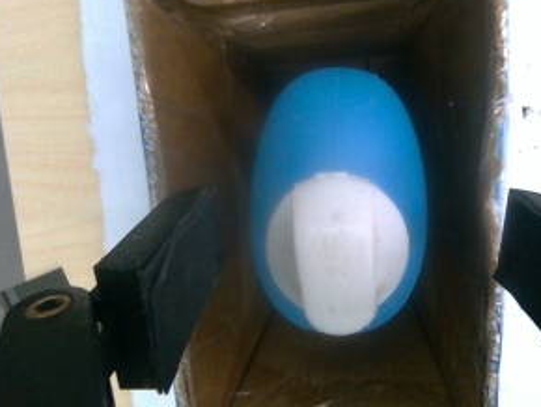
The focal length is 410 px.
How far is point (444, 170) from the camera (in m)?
0.154
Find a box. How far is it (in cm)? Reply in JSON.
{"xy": [241, 21], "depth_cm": 17.2}
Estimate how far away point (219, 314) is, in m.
0.156
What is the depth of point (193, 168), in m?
0.144
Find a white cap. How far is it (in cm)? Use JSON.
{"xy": [338, 232], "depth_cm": 8.5}
